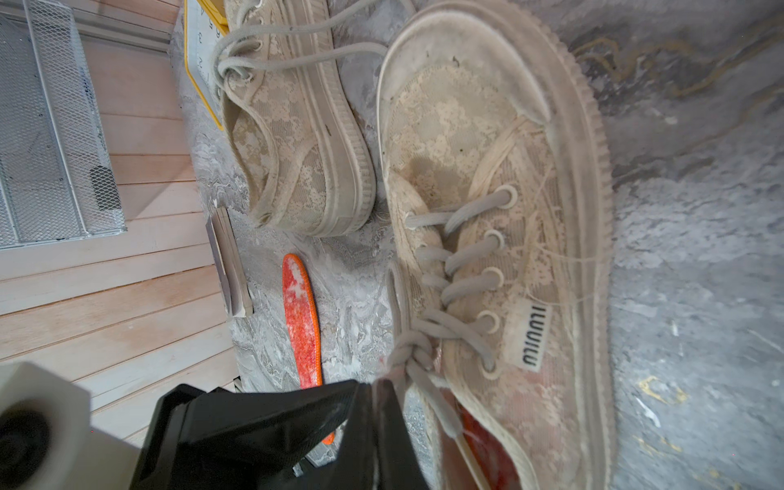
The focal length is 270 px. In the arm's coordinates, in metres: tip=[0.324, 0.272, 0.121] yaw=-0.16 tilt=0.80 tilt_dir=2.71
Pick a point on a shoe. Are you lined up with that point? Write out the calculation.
Shoe: at (494, 143)
Going straight down, the gripper lands at: (414, 368)
Gap right in the image ≈ 0.005 m
Gap up in the image ≈ 0.081 m
Image right, in the arm's axes = (cos(yaw), sin(yaw)) = (cos(-0.16), sin(-0.16)) = (0.987, -0.159)
Image up, in the arm's axes = (-sin(yaw), cos(yaw)) = (0.159, 0.987)
Move = gap right * image right + gap up * image up = 0.005 * (0.987, -0.159) + 0.081 * (0.159, 0.987) = (0.018, 0.079) m
Target = tip + move = (0.324, 0.272) + (0.018, 0.079) = (0.342, 0.351) m
Length of the move = sqrt(0.018^2 + 0.079^2) = 0.081 m
Lined up (within 0.02 m)? 0.081 >= 0.02, so no
